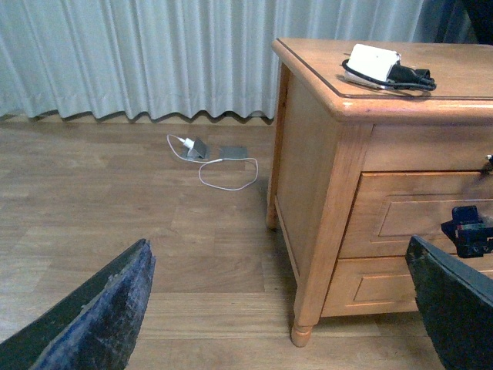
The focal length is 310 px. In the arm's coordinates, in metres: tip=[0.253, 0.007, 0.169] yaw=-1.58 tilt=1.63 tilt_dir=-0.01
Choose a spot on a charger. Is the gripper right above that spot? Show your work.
Charger: pixel (373, 61)
Going straight down, the gripper lands: below the picture
Gap right in the picture ~ 0.125 m
Gap up in the picture ~ 0.263 m
Picture right, in the arm's axes = (cos(yaw), sin(yaw)) = (cos(-1.58), sin(-1.58)) = (-0.009, -1.000)
Picture up, in the arm's axes = (-sin(yaw), cos(yaw)) = (1.000, -0.009)
Move = gap right * picture right + gap up * picture up = 0.125 * (-0.009, -1.000) + 0.263 * (1.000, -0.009) = (0.262, -0.127) m
New position = tip + move = (0.253, 0.007) + (0.262, -0.127) = (0.515, -0.120) m
Length of the move = sqrt(0.262**2 + (-0.127)**2) = 0.291 m
Lined up (within 0.02 m)? 0.291 >= 0.02, so no
